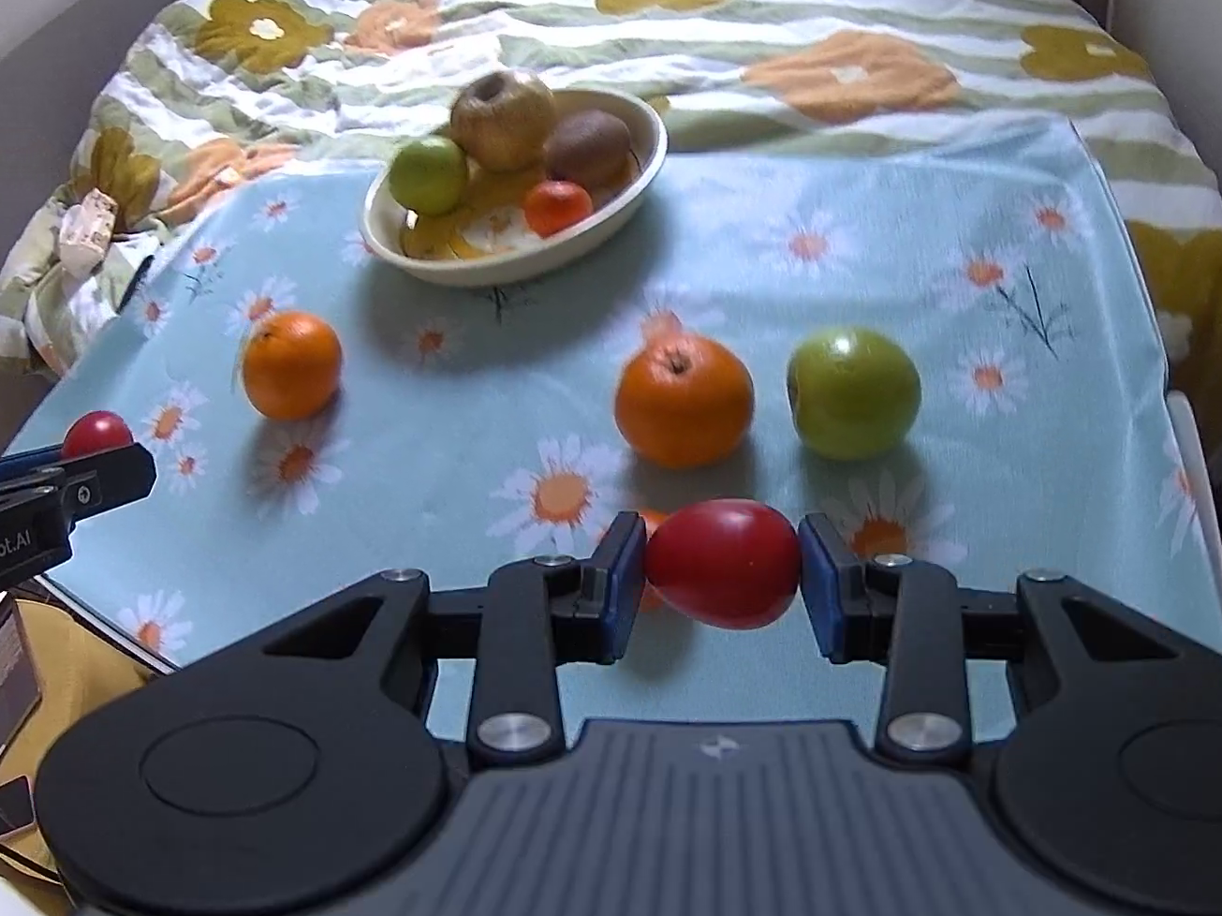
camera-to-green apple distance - 10.3 in
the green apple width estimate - 2.1 in
